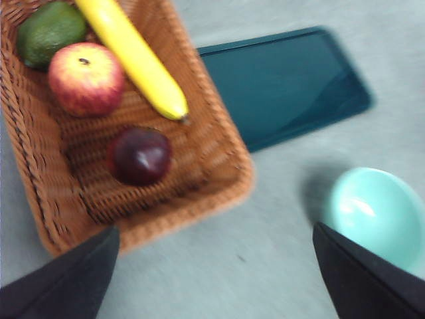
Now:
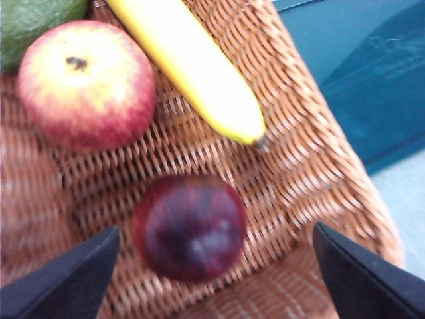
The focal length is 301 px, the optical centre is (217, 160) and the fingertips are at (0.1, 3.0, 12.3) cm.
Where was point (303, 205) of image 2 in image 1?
[210, 159]
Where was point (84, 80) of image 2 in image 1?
[87, 69]
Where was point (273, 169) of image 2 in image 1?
[195, 138]
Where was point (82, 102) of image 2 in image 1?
[86, 79]
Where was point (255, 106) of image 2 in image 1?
[183, 98]
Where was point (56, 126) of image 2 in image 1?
[70, 92]
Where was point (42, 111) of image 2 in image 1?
[63, 82]
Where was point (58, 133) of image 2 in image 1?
[70, 97]
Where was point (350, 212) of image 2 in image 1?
[231, 156]
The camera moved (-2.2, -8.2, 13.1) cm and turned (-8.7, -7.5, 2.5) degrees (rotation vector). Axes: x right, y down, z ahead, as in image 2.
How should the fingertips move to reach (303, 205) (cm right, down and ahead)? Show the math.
In image 1: (210, 159)
Lens distortion: small
With the camera's turn undone = (210, 159) rotated by (8.7, 7.5, -2.5) degrees = (249, 112)
Parallax in y = 112 - 205 = -93 px
Pixels from centre = 112 - 160 = -48 px
Depth = (focal length * move down - pixels from centre * move ahead) / parallax = (301 * (-8.2) - (-48) * 13.1) / (-93) = (-2468.2 - (-628.8)) / (-93) = -1839.4 / (-93) = 19.8 cm
Right of the camera = (x - centre x) * depth / focal length = (303 - 217) * 19.8 / 301 = 5.7 cm
Down from the camera = (y - centre y) * depth / focal length = (205 - 160) * 19.8 / 301 = 3.0 cm
From the fingertips = (right, down, depth) - fingertips = (5.7, 3.0, 19.8) - (0.1, 3.0, 12.3) = (5.6, 0.0, 7.5) cm
Would the fingertips close on that exact spot? no
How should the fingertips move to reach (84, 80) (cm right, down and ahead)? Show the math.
In image 1: (87, 69)
Lens distortion: small
With the camera's turn undone = (87, 69) rotated by (8.7, 7.5, -2.5) degrees = (121, 27)
Parallax in y = 27 - 80 = -53 px
Pixels from centre = 27 - 160 = -133 px
Depth = (focal length * move down - pixels from centre * move ahead) / parallax = (301 * (-8.2) - (-133) * 13.1) / (-53) = (-2468.2 - (-1742.3)) / (-53) = -725.9 / (-53) = 13.7 cm
Right of the camera = (x - centre x) * depth / focal length = (84 - 217) * 13.7 / 301 = -6.1 cm
Down from the camera = (y - centre y) * depth / focal length = (80 - 160) * 13.7 / 301 = -3.6 cm
From the fingertips = (right, down, depth) - fingertips = (-6.1, -3.6, 13.7) - (0.1, 3.0, 12.3) = (-6.2, -6.6, 1.4) cm
Would the fingertips close on that exact spot? no
